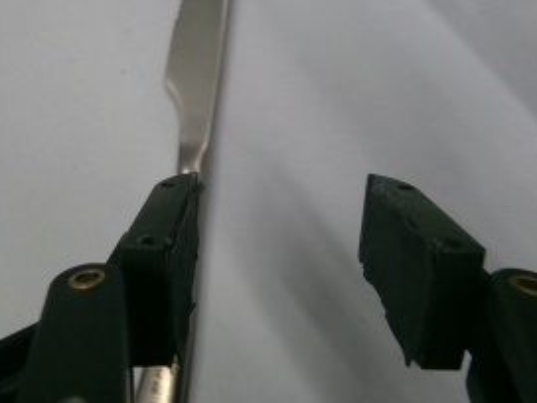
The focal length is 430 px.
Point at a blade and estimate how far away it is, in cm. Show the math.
Pixel: (196, 50)
Endpoints: (170, 50), (221, 56)
Size in the image = sqrt((221 - 170)^2 + (56 - 50)^2) = 51 px
Actual size ≈ 2.1 cm
Distance from the camera = focal length * actual size / size in the image = 430 * 2.1 / 51 = 17.7 cm
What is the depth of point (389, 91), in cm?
15.4
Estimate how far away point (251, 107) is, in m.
0.159
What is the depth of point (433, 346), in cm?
7.4
